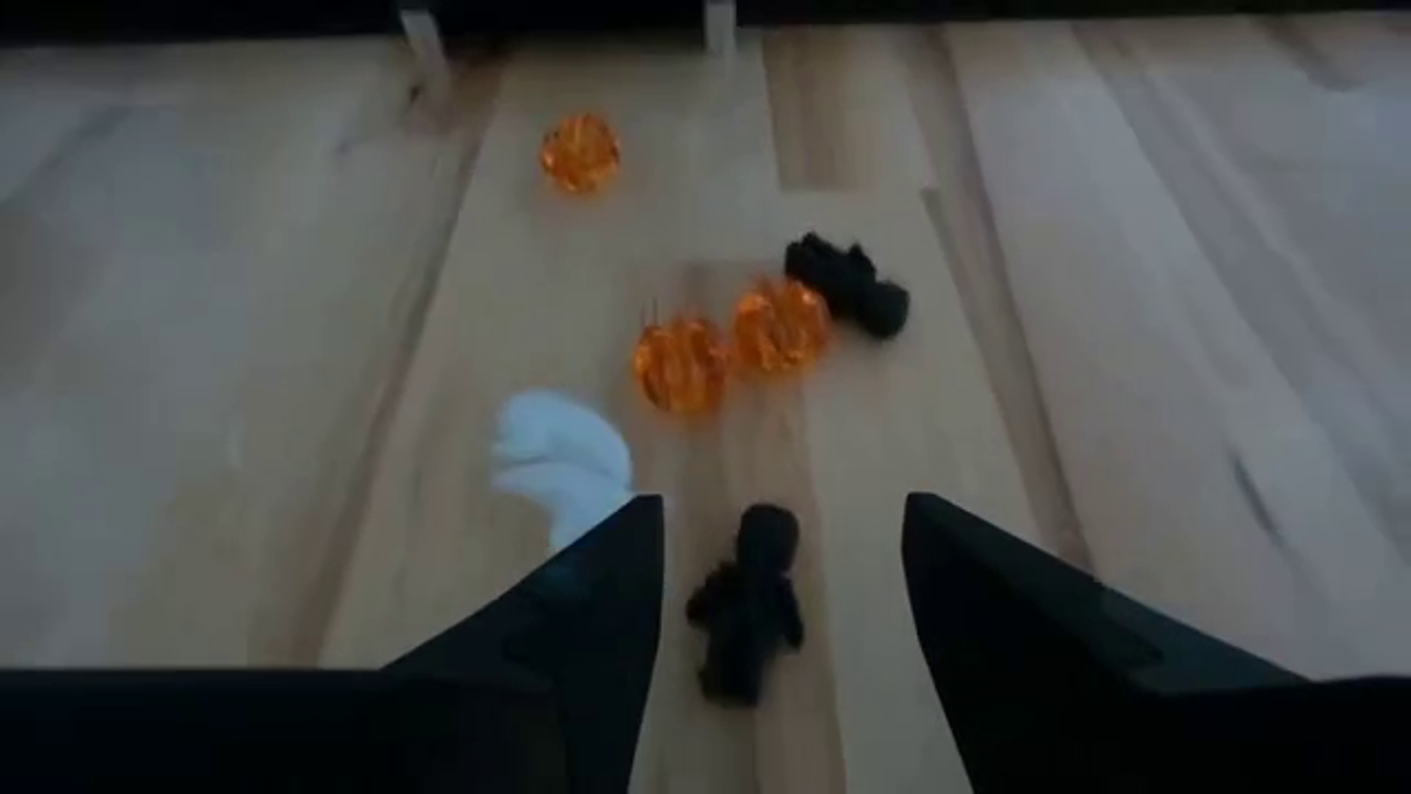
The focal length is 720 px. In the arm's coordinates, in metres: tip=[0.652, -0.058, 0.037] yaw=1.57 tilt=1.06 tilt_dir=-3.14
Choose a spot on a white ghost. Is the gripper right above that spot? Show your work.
White ghost: at (563, 464)
Spot straight below the gripper: (770, 600)
Offset right in the picture ≈ -0.041 m
Offset up in the picture ≈ 0.028 m
Picture right, in the arm's axes = (cos(yaw), sin(yaw)) = (cos(1.57), sin(1.57)) = (0.001, 1.000)
Picture up, in the arm's axes = (-sin(yaw), cos(yaw)) = (-1.000, 0.001)
Move = offset right × picture right + offset up × picture up = -0.041 × (0.001, 1.000) + 0.028 × (-1.000, 0.001) = (-0.028, -0.041) m
New position = tip + move = (0.652, -0.058) + (-0.028, -0.041) = (0.624, -0.099) m
Length of the move = √((-0.028)² + (-0.041)²) = 0.050 m
Lined up (within 0.02 m)? 0.050 ≥ 0.02, so no
